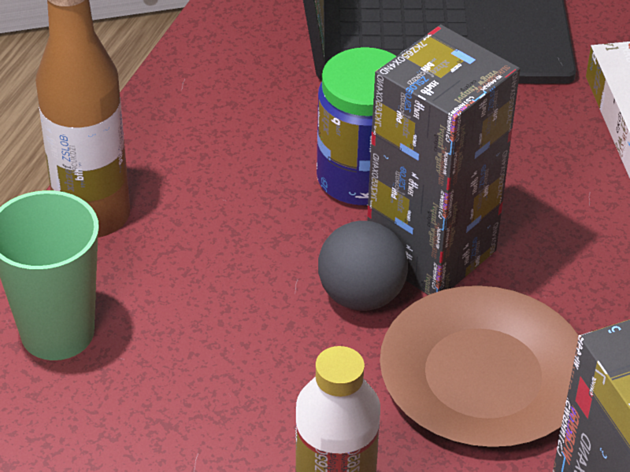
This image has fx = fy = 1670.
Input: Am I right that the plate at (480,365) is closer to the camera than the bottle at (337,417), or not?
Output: Nope.
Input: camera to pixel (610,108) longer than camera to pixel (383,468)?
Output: Yep.
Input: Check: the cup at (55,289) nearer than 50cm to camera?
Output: Nope.
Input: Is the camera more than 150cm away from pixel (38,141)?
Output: Yep.
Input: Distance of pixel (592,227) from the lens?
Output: 131cm.
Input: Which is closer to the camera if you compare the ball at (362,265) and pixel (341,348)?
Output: Pixel (341,348).
